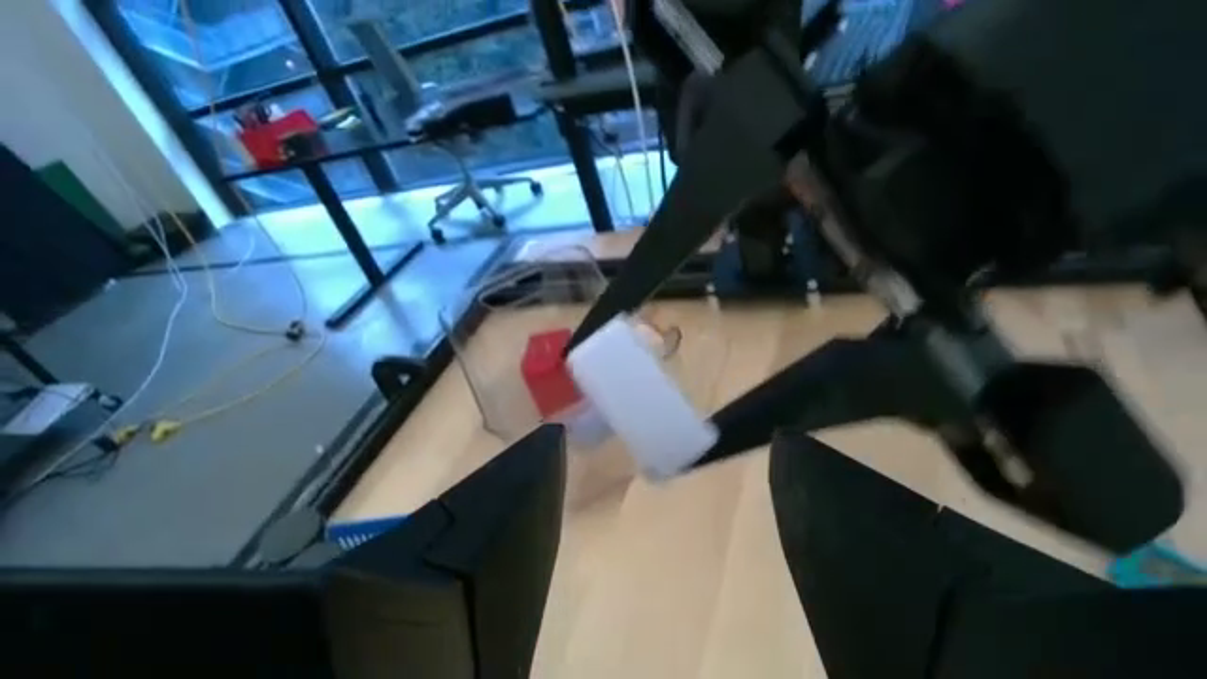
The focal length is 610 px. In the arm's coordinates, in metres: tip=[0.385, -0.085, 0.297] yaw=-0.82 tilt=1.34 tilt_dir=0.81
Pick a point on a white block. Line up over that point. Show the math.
White block: pixel (651, 432)
Where the gripper would land: below the picture
Offset right in the picture ≈ -0.005 m
Offset up in the picture ≈ 0.028 m
Picture right, in the arm's axes = (cos(yaw), sin(yaw)) = (cos(-0.82), sin(-0.82)) = (0.682, -0.731)
Picture up, in the arm's axes = (-sin(yaw), cos(yaw)) = (0.731, 0.682)
Move = offset right × picture right + offset up × picture up = -0.005 × (0.682, -0.731) + 0.028 × (0.731, 0.682) = (0.017, 0.023) m
Goal = tip + move = (0.385, -0.085) + (0.017, 0.023) = (0.402, -0.062) m
Length of the move = √(0.017² + 0.023²) = 0.029 m
Lined up already (within 0.02 m)? 0.029 ≥ 0.02, so no
